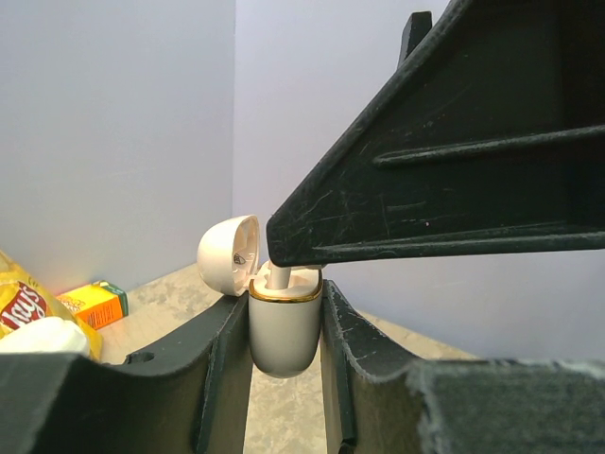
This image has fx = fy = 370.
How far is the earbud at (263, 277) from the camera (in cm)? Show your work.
True size ≈ 4.9 cm
Endpoints: (228, 220), (313, 358)
Size in pixels = √((313 - 228)² + (358 - 220)²) = 162 px
Distance from the camera = focal length · true size / size in pixels = 370 · 4.9 / 162 = 11.2 cm
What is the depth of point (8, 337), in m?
0.353
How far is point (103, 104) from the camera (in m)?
0.597
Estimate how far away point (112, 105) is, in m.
0.608
